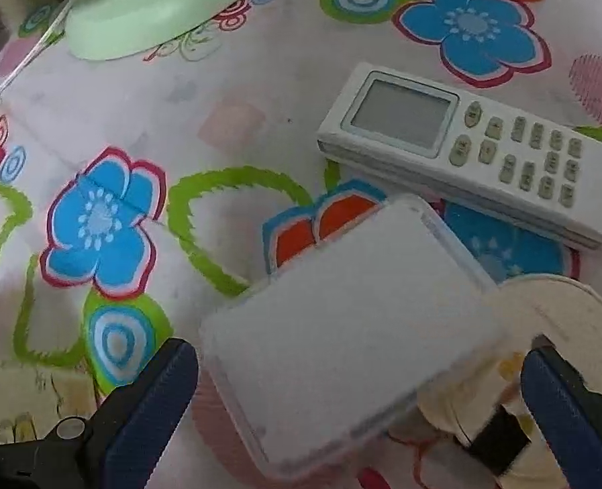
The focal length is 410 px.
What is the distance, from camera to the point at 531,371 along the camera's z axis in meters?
0.095

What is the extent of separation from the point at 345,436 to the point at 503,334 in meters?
0.051

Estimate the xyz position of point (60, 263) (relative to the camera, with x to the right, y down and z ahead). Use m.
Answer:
(-0.119, 0.011, 0.179)

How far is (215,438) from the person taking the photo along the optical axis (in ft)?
0.455

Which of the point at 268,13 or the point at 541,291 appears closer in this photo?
the point at 541,291

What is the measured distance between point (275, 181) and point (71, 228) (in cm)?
10.8

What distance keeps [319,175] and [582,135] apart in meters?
0.112

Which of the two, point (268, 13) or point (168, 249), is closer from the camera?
point (168, 249)

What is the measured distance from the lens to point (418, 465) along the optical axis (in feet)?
0.402

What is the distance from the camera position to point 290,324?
4.62 inches

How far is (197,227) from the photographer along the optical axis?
0.171 meters

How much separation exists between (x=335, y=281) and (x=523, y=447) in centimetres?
8.5

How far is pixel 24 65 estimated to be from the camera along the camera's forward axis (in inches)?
10.26

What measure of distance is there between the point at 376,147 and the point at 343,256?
5.2 cm

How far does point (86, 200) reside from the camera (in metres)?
0.190

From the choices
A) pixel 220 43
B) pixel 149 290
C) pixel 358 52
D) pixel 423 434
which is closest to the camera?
pixel 423 434

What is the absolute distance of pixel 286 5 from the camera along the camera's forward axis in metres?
0.218

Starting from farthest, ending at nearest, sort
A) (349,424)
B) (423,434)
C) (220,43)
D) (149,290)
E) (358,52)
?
(220,43)
(358,52)
(149,290)
(423,434)
(349,424)

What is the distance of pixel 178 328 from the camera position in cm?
15.7

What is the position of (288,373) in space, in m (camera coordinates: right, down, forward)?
(-0.004, 0.036, 0.112)

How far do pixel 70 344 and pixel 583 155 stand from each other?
232 mm

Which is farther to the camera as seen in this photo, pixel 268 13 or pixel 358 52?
pixel 268 13

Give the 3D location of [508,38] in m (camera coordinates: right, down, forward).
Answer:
(0.109, -0.112, 0.182)
